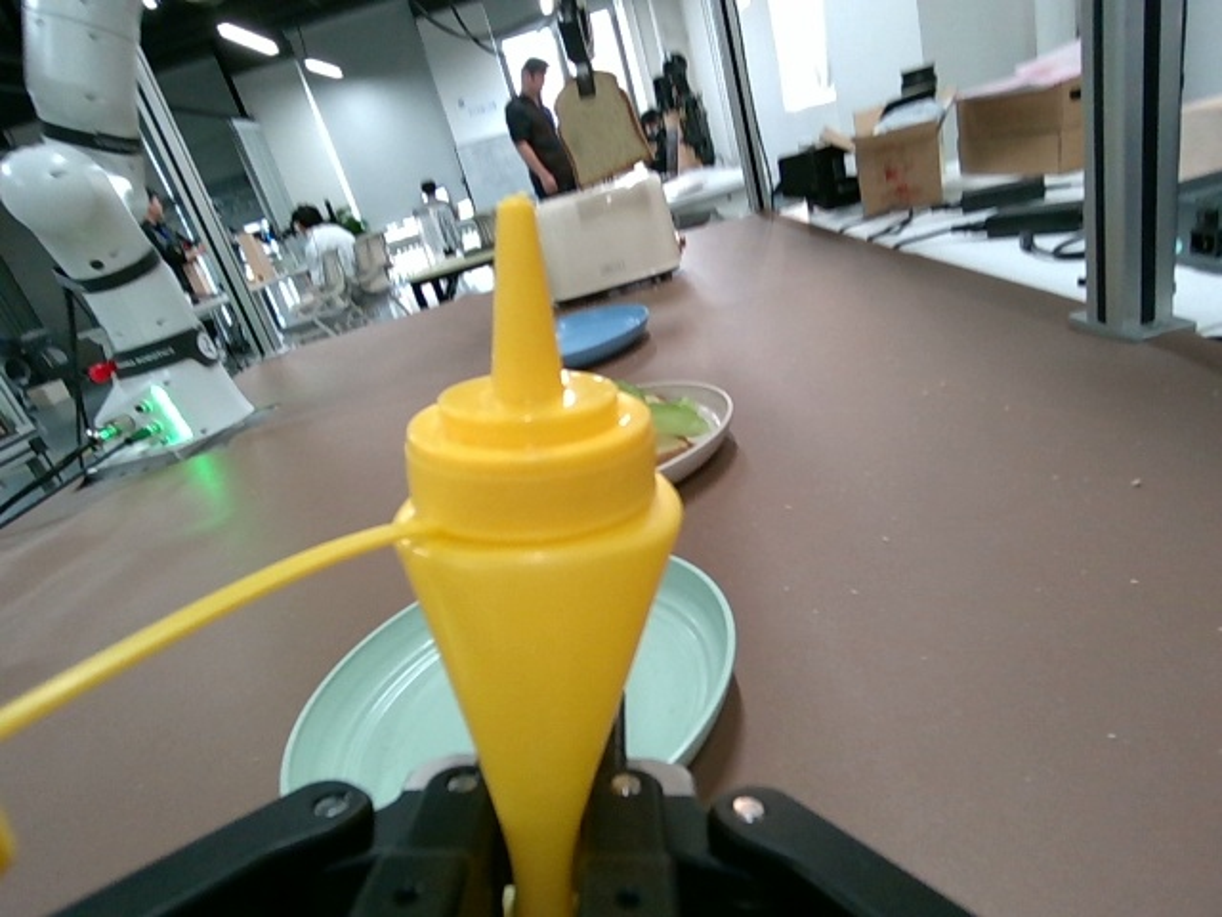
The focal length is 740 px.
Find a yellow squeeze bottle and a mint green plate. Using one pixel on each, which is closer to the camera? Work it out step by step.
Yellow squeeze bottle: at (541, 501), depth ≈ 10.2 cm
Mint green plate: at (379, 717), depth ≈ 34.4 cm
Compare the depths: 10.2 < 34.4
Answer: yellow squeeze bottle
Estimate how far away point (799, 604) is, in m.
0.350
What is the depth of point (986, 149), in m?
1.333
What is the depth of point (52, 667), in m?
0.504
